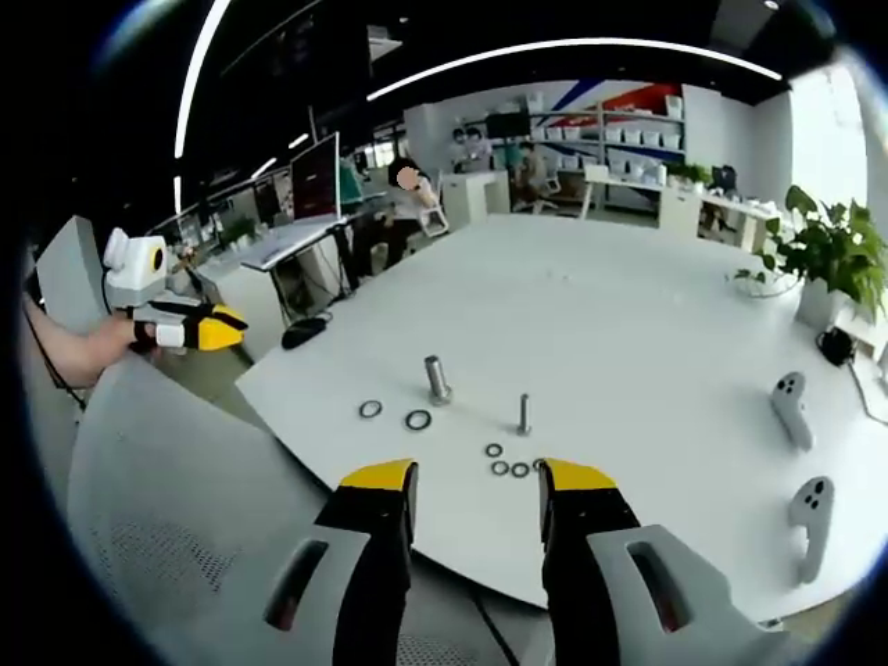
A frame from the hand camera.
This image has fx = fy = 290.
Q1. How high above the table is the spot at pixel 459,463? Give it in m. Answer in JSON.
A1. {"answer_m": 0.000}

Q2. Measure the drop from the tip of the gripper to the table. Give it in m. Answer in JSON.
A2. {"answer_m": 0.160}

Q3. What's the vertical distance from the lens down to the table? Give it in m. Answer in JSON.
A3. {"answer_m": 0.279}

